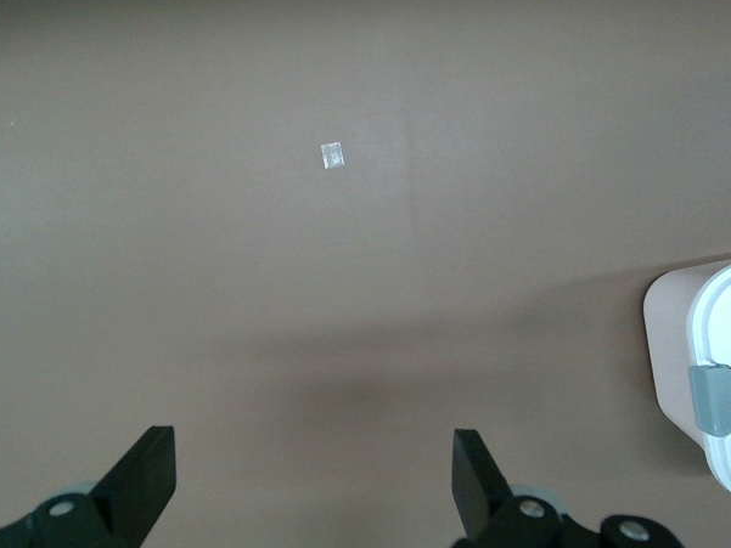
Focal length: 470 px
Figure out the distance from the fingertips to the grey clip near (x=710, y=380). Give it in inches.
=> 16.9 inches
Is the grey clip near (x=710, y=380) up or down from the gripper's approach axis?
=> down
